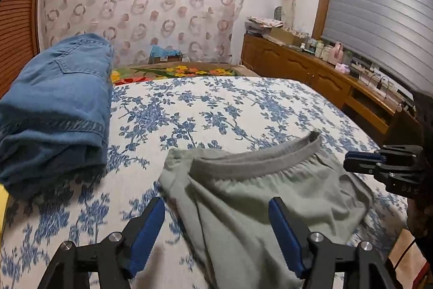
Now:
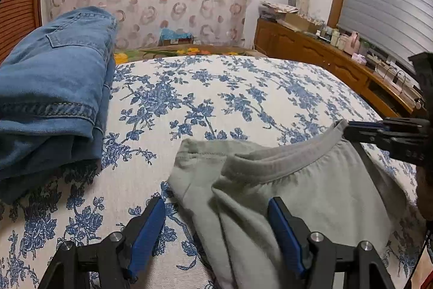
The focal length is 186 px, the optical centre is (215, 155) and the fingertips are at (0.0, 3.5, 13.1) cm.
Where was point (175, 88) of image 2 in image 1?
[163, 108]
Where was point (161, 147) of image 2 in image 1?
[153, 156]
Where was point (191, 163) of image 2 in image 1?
[175, 165]
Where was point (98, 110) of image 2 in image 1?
[105, 126]
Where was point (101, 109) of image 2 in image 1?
[106, 125]
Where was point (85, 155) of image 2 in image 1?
[94, 161]
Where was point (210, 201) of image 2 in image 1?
[189, 192]
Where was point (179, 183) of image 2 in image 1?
[167, 180]
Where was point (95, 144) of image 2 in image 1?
[102, 153]
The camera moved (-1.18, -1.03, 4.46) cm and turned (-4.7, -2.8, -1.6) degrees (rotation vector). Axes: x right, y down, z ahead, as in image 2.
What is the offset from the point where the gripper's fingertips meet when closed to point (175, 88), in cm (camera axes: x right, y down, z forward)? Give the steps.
In image 1: (163, 108)
Lens distortion: small
Corrected for the turn = (163, 108) rotated by (4.7, 2.8, 1.6) degrees = (173, 91)
Disparity in y = 91 − 88 = 3 px, too small to triangulate
Depth by eye ≈ 22.5 cm
Right of the camera ≈ -5.2 cm
Down from the camera ≈ -8.6 cm
From the fingertips = (right, down, depth) − fingertips = (-5.2, -8.6, 22.5) − (0.0, 3.5, 13.1) = (-5.2, -12.1, 9.4) cm
If I closed now, would that point be between the fingertips? no
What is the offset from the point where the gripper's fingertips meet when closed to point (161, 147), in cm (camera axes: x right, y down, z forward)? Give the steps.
In image 1: (153, 156)
Lens distortion: small
Corrected for the turn = (153, 156) rotated by (4.7, 2.8, 1.6) degrees = (163, 139)
Disparity in y = 139 − 147 = -8 px, too small to triangulate
Depth by eye ≈ 15.6 cm
Right of the camera = (x − centre x) × depth / focal length = (161 − 215) × 15.6 / 186 = -4.5 cm
Down from the camera = (y − centre y) × depth / focal length = (147 − 155) × 15.6 / 186 = -0.7 cm
From the fingertips = (right, down, depth) − fingertips = (-4.5, -0.7, 15.6) − (0.0, 3.5, 13.1) = (-4.5, -4.2, 2.5) cm
If I closed now, would that point be between the fingertips? no
